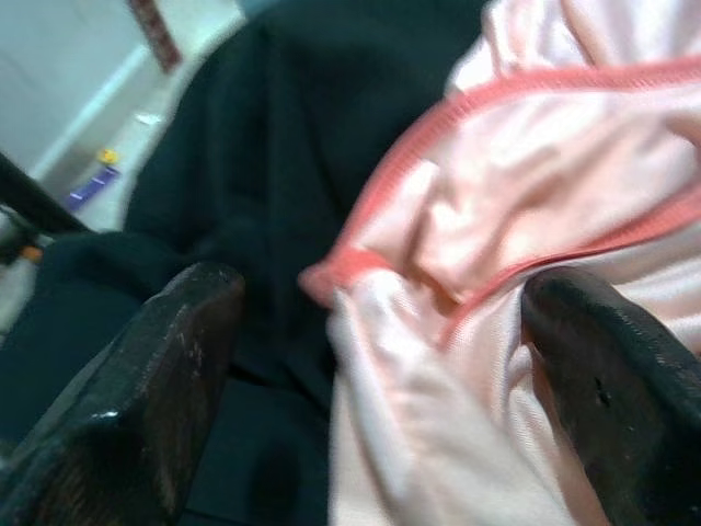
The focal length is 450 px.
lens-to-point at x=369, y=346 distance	10.2 cm
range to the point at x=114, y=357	6.3 cm
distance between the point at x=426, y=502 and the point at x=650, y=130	10.5 cm
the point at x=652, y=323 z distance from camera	7.2 cm
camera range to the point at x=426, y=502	7.8 cm
